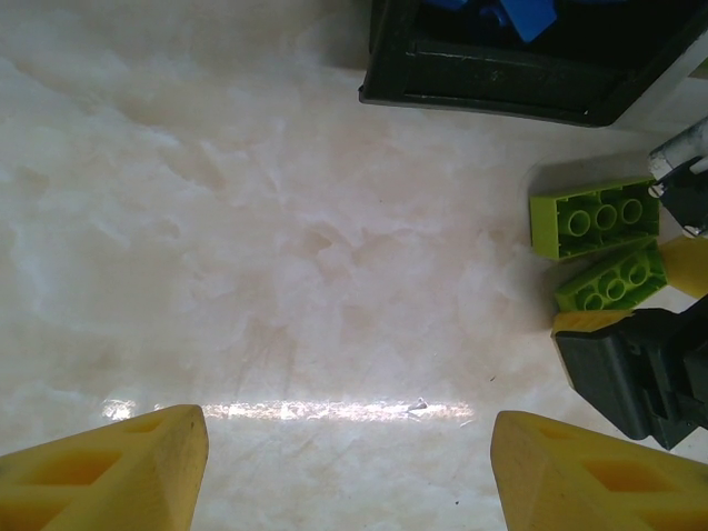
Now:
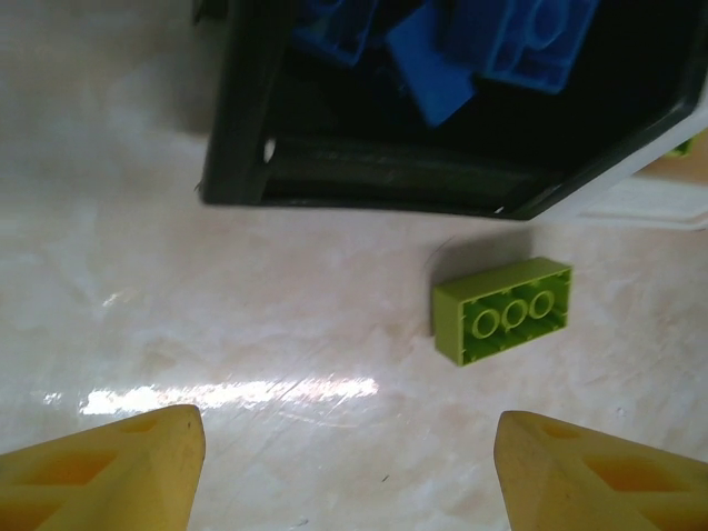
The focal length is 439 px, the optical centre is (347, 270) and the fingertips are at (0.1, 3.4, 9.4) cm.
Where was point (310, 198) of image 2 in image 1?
[437, 96]
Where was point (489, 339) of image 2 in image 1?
[583, 239]
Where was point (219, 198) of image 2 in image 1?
[376, 92]
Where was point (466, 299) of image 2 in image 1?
[559, 197]
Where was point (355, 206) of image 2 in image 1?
[468, 104]
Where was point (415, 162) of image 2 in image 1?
[513, 62]
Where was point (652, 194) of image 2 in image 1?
out of view
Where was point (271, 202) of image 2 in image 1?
[410, 98]
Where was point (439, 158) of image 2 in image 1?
[532, 59]
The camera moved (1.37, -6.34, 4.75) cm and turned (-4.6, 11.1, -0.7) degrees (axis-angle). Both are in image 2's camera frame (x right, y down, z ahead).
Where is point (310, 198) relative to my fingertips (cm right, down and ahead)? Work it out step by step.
Same point in image 1: (437, 96)
Lens distortion: small
With the camera's turn undone = (437, 96) rotated by (4.6, -11.1, 0.7) degrees = (355, 59)
Parallax in y = 59 − 198 = -139 px
Pixels from centre = 59 − 270 = -211 px
Depth = (focal length × move down − pixels from centre × move ahead) ÷ parallax = (439 × (-6.34) − (-211) × 4.75) ÷ (-139) = (-2783.26 − (-1002.25)) ÷ (-139) = -1781.01 ÷ (-139) = 12.8 cm
Right of the camera = (x − centre x) × depth ÷ focal length = (310 − 347) × 12.8 ÷ 439 = -1.1 cm
Down from the camera = (y − centre y) × depth ÷ focal length = (198 − 270) × 12.8 ÷ 439 = -2.1 cm
From the fingertips = (right, down, depth) − fingertips = (-1.1, -2.1, 12.8) − (0.1, 3.4, 9.4) = (-1.2, -5.5, 3.4) cm
If I closed now, would that point be between the fingertips? no
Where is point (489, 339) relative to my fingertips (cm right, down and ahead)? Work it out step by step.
Same point in image 1: (583, 239)
Lens distortion: small
With the camera's turn undone = (583, 239) rotated by (4.6, -11.1, 0.7) degrees = (485, 209)
Parallax in y = 209 − 339 = -130 px
Pixels from centre = 209 − 270 = -61 px
Depth = (focal length × move down − pixels from centre × move ahead) ÷ parallax = (439 × (-6.34) − (-61) × 4.75) ÷ (-130) = (-2783.26 − (-289.75)) ÷ (-130) = -2493.51 ÷ (-130) = 19.2 cm
Right of the camera = (x − centre x) × depth ÷ focal length = (489 − 347) × 19.2 ÷ 439 = 6.2 cm
Down from the camera = (y − centre y) × depth ÷ focal length = (339 − 270) × 19.2 ÷ 439 = 3.0 cm
From the fingertips = (right, down, depth) − fingertips = (6.2, 3.0, 19.2) − (0.1, 3.4, 9.4) = (6.1, -0.4, 9.8) cm
If I closed now, would that point be between the fingertips? no
